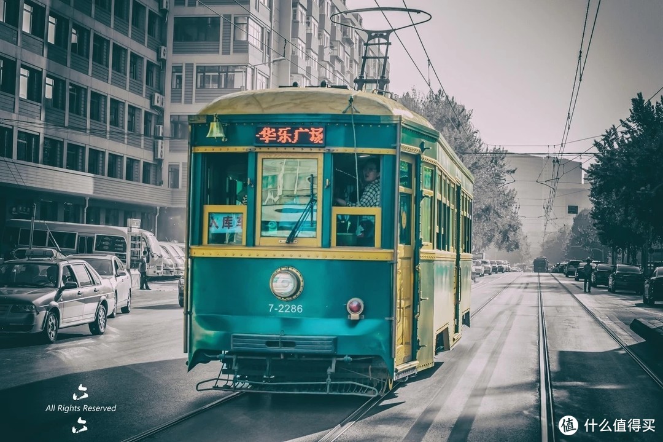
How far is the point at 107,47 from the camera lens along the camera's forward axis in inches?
1706

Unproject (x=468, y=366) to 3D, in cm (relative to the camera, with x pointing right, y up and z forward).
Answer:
(203, -216, 1193)

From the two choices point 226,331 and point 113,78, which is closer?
point 226,331

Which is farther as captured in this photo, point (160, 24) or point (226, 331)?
point (160, 24)

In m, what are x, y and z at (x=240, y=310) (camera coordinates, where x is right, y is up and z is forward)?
(-0.88, -0.88, 7.83)

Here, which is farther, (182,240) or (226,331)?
(182,240)

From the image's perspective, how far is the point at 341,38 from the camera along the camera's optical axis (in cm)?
6562

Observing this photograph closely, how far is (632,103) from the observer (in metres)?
40.5

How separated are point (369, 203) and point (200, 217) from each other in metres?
1.71

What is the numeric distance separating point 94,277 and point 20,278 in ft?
5.82

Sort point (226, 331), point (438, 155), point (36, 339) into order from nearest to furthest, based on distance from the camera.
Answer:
point (226, 331) → point (438, 155) → point (36, 339)

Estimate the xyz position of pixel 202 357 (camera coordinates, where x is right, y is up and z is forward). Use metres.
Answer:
(-1.29, -1.36, 8.02)

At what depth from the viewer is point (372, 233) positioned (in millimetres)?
7969

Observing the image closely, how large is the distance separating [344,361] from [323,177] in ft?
5.92

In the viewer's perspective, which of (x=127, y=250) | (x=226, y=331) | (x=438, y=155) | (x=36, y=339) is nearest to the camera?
(x=226, y=331)

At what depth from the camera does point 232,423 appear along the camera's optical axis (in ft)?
24.4

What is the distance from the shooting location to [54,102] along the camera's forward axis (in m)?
38.8

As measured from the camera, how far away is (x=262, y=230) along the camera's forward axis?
7.94 meters

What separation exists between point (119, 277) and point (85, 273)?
12.4 feet

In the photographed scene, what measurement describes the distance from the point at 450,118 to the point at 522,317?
40026mm

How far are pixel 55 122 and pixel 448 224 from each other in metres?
32.1

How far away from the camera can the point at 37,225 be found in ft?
121

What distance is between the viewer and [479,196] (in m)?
61.5
